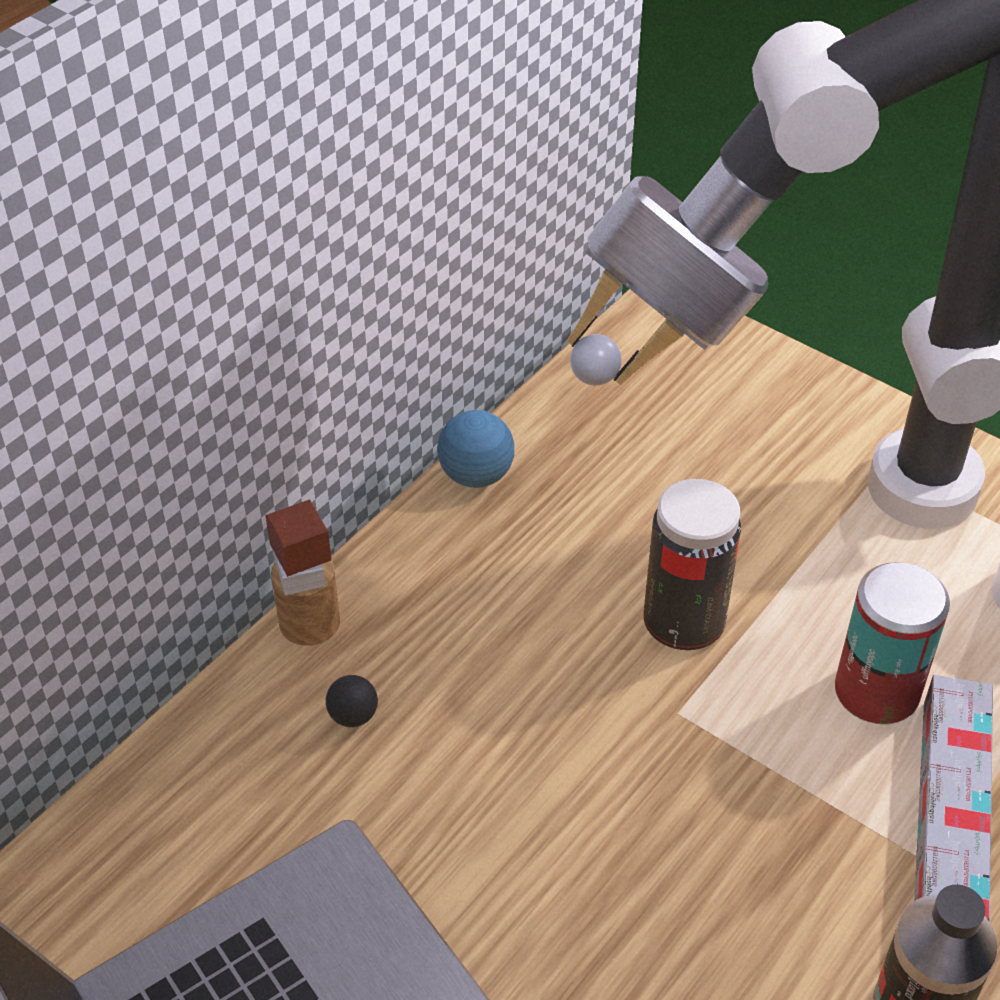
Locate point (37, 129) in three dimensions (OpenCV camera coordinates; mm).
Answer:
(-267, -214, 958)

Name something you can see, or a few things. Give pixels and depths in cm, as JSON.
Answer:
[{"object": "cylinder", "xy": [308, 610], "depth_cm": 128.9}]

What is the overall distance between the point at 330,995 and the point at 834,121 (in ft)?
2.224

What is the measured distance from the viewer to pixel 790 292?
9.403 feet

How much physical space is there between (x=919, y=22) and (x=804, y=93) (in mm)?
86

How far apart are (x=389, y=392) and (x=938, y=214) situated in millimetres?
1874

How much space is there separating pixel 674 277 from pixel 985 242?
0.739 ft

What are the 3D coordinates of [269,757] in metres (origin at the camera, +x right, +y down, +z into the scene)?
(-0.174, 0.194, 1.252)

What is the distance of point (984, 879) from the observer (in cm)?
113.9

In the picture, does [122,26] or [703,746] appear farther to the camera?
[703,746]

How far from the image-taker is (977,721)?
4.025ft

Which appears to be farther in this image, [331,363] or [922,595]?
[331,363]

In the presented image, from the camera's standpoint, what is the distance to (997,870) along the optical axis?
3.895ft

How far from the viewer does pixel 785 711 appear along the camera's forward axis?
1.280 meters

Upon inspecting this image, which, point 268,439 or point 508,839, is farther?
point 268,439

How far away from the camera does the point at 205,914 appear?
1151 millimetres

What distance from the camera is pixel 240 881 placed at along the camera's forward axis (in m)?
1.170

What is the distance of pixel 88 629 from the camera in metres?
1.228
